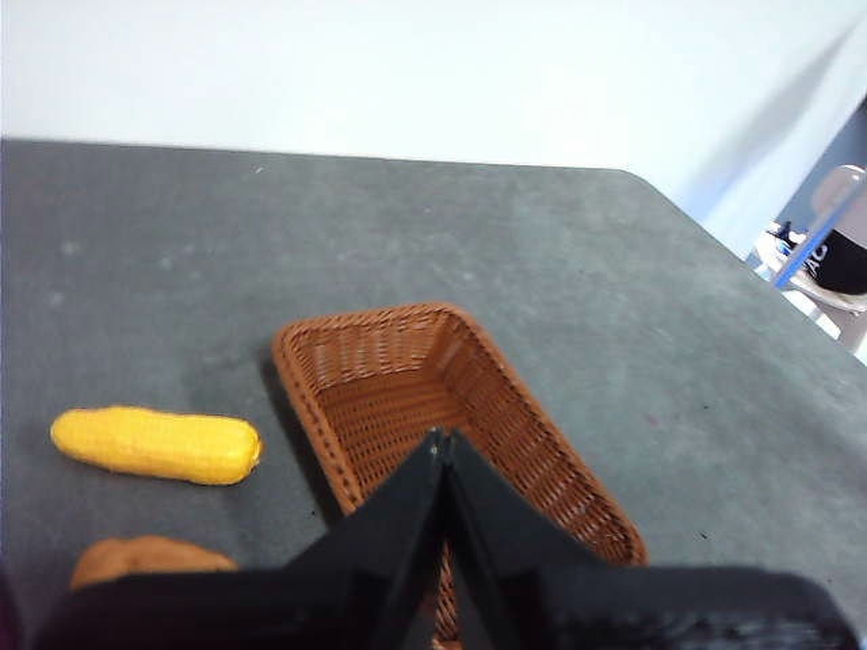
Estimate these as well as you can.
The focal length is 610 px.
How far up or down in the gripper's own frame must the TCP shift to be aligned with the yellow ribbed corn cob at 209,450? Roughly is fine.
0.16 m down
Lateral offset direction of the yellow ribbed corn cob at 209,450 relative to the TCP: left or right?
left
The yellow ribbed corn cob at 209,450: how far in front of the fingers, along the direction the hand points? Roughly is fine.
0.25 m
